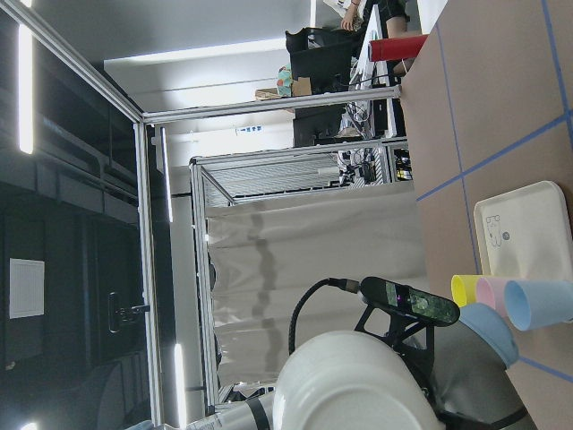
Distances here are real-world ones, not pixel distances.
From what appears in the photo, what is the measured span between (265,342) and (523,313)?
4.823 ft

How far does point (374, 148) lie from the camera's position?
7.019ft

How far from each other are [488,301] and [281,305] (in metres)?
1.319

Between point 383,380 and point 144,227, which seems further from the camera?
point 144,227

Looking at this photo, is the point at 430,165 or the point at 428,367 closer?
the point at 428,367

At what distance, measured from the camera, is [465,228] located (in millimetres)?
1014

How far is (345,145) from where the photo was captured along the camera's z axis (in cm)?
207.4

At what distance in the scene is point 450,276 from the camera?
1147 millimetres

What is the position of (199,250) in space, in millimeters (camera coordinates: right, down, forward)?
(-430, 179, 2015)

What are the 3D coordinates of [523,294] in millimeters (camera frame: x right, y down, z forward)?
(362, 124, 635)

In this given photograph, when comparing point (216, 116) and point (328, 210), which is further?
point (328, 210)

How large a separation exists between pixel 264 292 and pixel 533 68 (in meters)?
1.532

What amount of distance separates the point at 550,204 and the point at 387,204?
1321 millimetres

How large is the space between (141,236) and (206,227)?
2.080 ft

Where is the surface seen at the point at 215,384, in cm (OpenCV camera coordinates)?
(-33.7, 79.7, 192.9)

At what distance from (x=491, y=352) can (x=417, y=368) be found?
0.083m

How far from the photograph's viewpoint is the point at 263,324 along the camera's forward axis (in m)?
1.954

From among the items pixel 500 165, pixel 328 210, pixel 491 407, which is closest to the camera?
pixel 491 407

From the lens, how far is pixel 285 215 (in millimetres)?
2001

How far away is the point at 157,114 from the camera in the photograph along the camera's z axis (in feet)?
4.783

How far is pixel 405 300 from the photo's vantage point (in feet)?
1.316

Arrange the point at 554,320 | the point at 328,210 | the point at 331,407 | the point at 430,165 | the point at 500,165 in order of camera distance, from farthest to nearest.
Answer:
1. the point at 328,210
2. the point at 430,165
3. the point at 500,165
4. the point at 554,320
5. the point at 331,407

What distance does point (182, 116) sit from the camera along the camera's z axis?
4.795 feet
